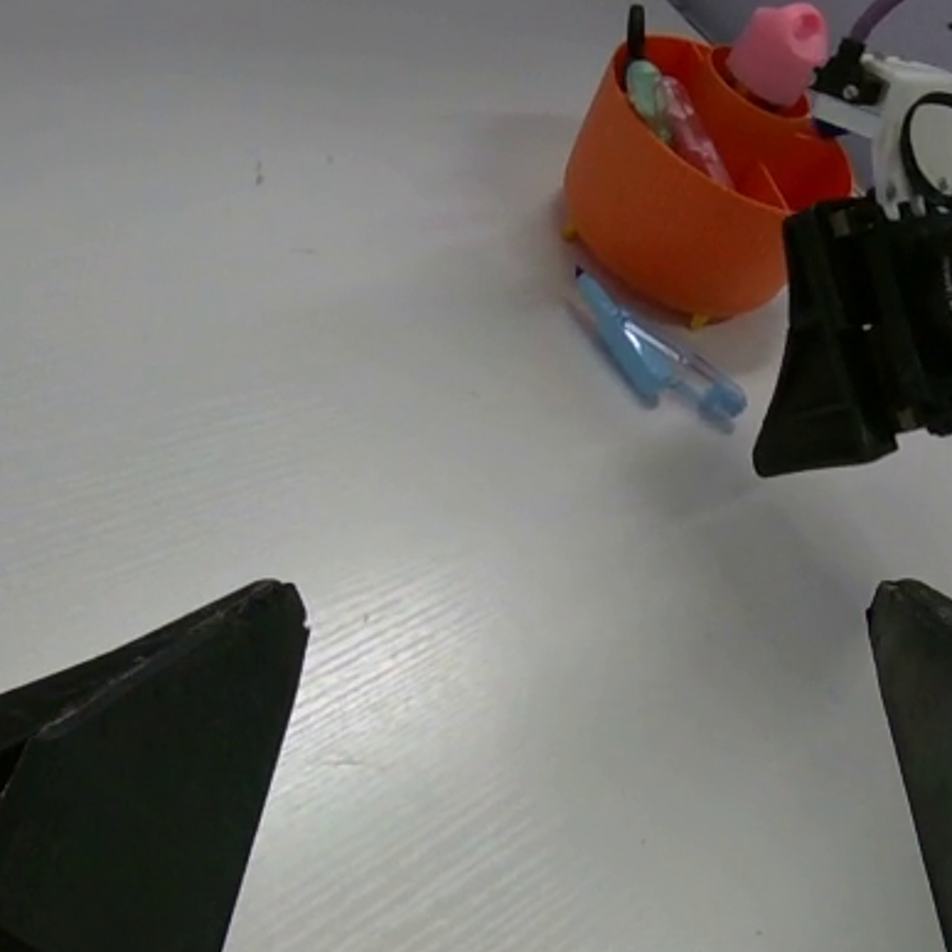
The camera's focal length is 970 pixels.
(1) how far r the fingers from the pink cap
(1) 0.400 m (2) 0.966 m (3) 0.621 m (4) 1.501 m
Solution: 1
